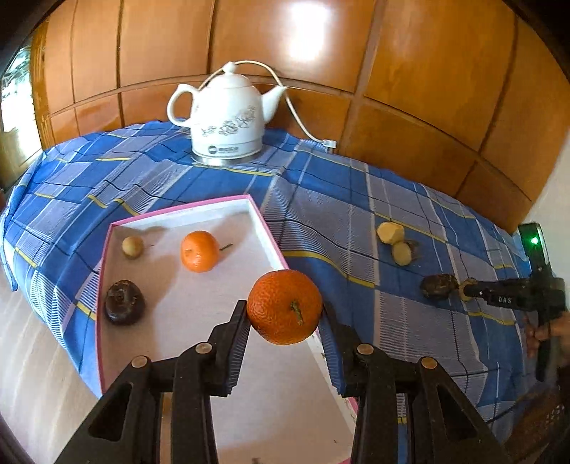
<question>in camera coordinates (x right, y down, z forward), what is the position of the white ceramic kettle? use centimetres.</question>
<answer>(-9.0, -22.8, 31.7)</answer>
